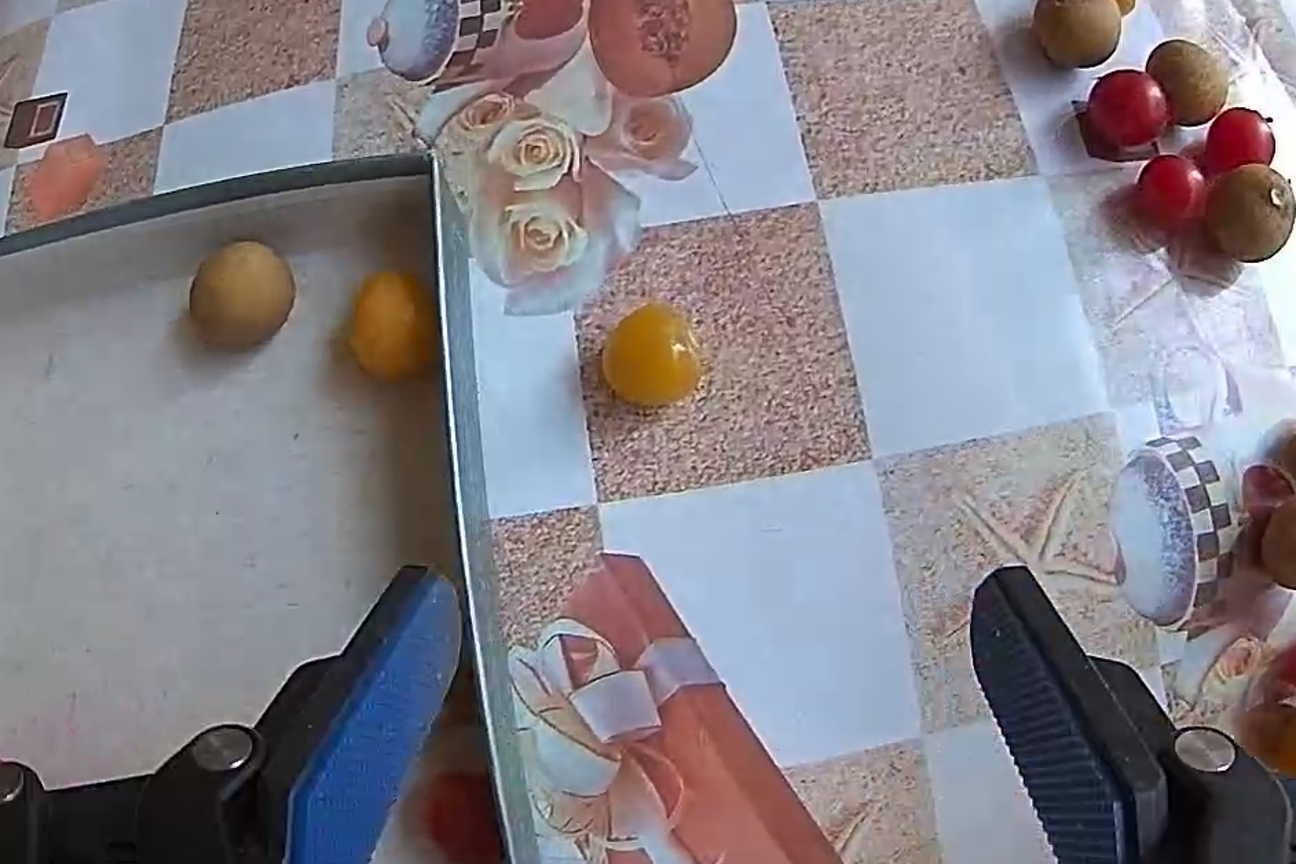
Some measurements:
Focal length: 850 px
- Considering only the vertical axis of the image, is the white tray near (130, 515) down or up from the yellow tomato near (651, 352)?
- down
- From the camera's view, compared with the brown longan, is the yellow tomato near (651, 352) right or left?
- right
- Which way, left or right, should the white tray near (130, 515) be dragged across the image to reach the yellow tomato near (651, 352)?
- right
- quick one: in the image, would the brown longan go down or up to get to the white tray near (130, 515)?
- down
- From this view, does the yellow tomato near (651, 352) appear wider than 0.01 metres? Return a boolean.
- true
